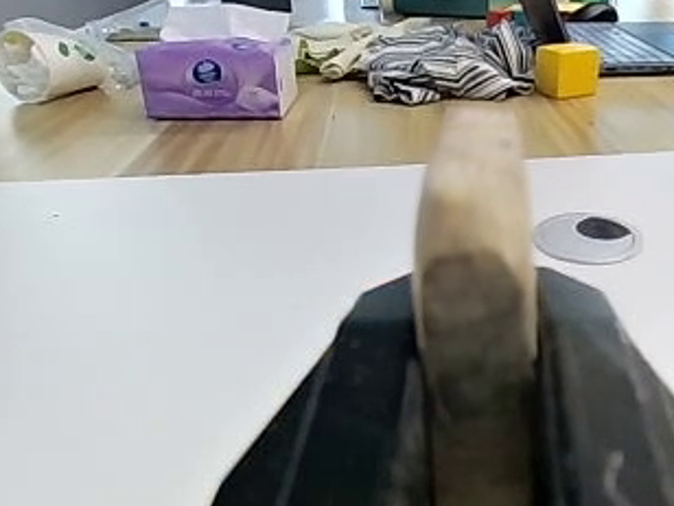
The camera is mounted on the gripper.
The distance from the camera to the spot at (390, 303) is 0.080 meters.
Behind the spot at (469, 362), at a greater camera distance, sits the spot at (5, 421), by 0.154 meters.
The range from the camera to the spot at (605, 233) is 0.276 meters.
